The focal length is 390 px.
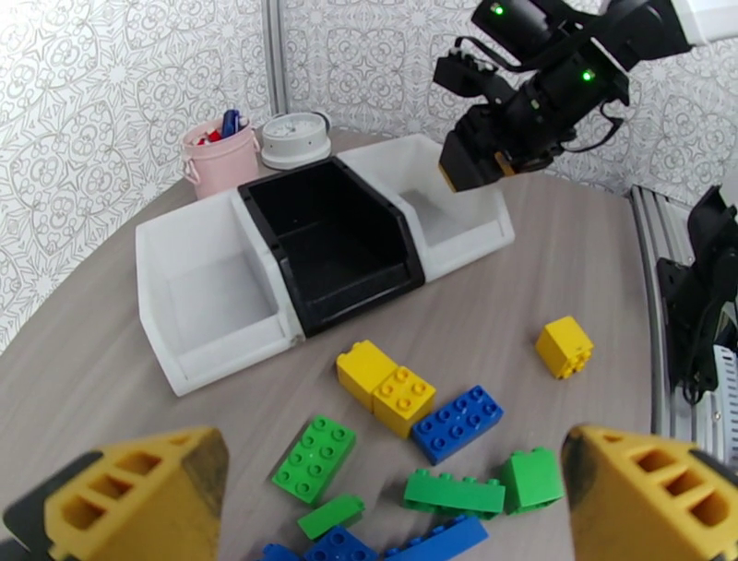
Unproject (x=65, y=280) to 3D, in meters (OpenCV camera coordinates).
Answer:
(-0.450, 0.018, 0.383)

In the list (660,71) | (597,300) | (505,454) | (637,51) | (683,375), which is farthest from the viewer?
(660,71)

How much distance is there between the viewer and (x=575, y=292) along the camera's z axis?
37.7 centimetres

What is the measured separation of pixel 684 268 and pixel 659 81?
304 millimetres

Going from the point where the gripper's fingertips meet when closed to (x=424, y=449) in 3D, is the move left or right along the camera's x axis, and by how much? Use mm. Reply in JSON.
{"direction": "right", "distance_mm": 24}

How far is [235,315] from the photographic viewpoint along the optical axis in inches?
13.81

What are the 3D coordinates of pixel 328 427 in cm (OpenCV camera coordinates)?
(-4.2, 11.4, 25.7)

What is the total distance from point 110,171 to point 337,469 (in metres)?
0.521

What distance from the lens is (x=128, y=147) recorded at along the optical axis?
1.536ft

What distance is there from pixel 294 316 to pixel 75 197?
1.341 feet

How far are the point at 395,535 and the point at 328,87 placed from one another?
29.37 inches

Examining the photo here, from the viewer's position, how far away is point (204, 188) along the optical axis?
1.389 feet

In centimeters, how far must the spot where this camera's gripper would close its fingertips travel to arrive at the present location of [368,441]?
19.4

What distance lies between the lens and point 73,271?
396mm

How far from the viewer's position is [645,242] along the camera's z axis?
17.65 inches

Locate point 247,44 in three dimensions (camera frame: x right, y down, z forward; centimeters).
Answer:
(-27.6, -43.8, 62.2)

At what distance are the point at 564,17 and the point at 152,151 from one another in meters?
0.597

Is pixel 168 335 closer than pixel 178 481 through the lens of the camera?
No

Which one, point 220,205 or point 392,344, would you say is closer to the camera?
point 392,344

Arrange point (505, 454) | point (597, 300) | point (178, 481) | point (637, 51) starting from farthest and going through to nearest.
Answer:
1. point (597, 300)
2. point (505, 454)
3. point (637, 51)
4. point (178, 481)

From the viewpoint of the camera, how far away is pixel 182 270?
1.270 feet

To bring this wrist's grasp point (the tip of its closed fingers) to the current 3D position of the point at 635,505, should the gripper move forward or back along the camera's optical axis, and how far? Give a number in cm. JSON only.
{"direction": "back", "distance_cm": 3.7}

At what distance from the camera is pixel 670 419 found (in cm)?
26.0

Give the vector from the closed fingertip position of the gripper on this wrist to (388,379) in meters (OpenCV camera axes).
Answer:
(-0.002, 0.030, 0.174)

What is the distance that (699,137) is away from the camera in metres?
0.451

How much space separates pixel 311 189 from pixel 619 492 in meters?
0.414
